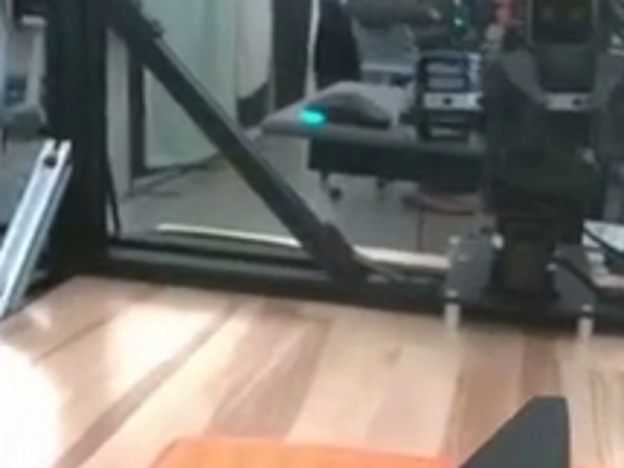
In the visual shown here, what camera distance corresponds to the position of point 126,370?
63.7cm

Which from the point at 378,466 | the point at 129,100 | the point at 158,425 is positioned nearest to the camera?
the point at 378,466

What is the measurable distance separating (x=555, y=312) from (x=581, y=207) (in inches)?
3.39

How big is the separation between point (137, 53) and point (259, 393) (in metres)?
0.31

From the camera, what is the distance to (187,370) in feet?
2.10

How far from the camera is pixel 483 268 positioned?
2.539ft

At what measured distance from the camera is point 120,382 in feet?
2.04

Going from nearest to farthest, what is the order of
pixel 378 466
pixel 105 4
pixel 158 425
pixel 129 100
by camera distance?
pixel 378 466
pixel 158 425
pixel 105 4
pixel 129 100

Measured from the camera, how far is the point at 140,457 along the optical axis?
0.53 metres

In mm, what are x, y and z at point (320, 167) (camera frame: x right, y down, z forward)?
(16, -86, 1261)

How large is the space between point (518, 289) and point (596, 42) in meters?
0.23

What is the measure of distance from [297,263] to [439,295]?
0.13 meters

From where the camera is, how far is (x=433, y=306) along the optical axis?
764 mm

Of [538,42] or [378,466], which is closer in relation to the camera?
[378,466]

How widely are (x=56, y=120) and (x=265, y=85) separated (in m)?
4.59

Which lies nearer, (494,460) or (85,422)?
(494,460)

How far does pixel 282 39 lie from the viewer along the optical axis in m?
5.35

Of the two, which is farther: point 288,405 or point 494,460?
point 288,405

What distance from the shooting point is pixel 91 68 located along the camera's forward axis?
0.78 meters

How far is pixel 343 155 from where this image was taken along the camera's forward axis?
1250 mm

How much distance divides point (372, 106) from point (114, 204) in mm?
548

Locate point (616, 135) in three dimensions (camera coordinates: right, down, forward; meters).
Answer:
(0.181, -0.060, 0.548)

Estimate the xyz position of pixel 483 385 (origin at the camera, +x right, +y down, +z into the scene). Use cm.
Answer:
(11.5, 10.2, 62.8)
